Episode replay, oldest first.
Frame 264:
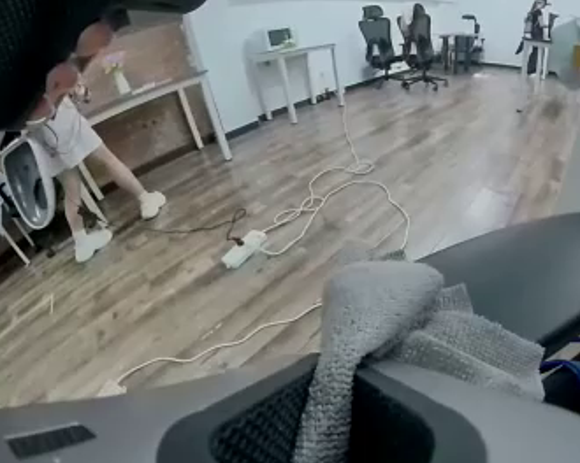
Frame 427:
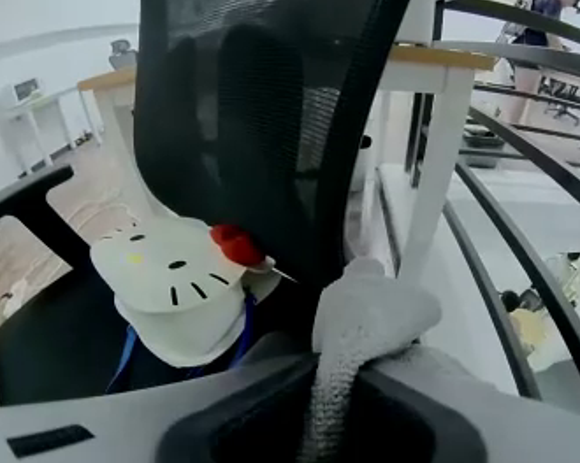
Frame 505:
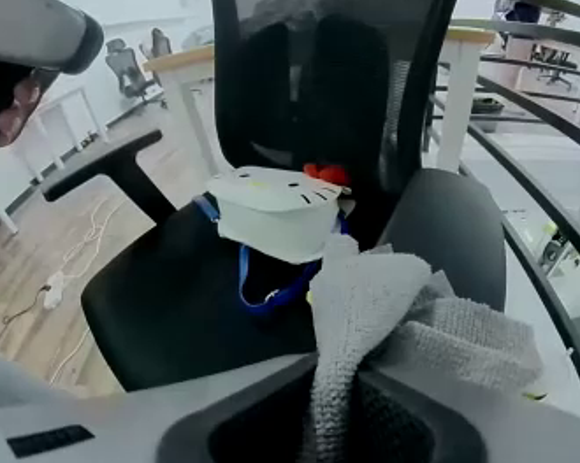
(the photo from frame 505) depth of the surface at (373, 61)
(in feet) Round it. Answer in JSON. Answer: {"value_ft": 1}
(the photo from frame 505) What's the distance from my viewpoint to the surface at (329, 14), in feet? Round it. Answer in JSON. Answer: {"value_ft": 1}
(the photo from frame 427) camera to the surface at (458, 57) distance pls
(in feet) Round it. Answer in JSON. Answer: {"value_ft": 1}
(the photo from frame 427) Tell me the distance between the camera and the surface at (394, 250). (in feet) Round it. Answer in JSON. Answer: {"value_ft": 3}
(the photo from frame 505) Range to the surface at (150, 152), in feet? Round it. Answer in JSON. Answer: {"value_ft": 8}
